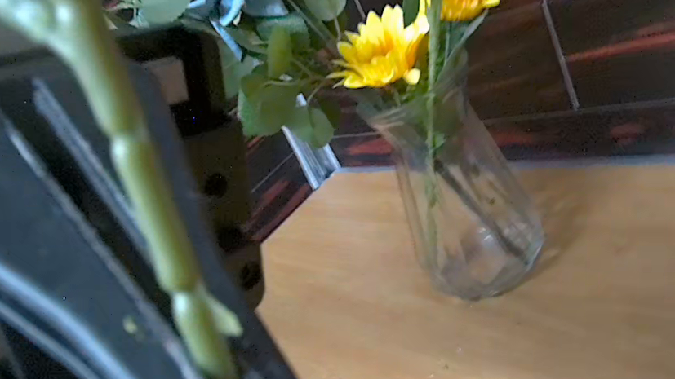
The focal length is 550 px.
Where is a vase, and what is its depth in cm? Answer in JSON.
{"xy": [473, 219], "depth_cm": 44.6}
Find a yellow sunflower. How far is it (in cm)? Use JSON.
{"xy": [381, 50], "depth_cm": 40.6}
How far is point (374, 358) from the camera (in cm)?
48.9
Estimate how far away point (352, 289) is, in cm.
58.6
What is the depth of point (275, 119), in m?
0.408
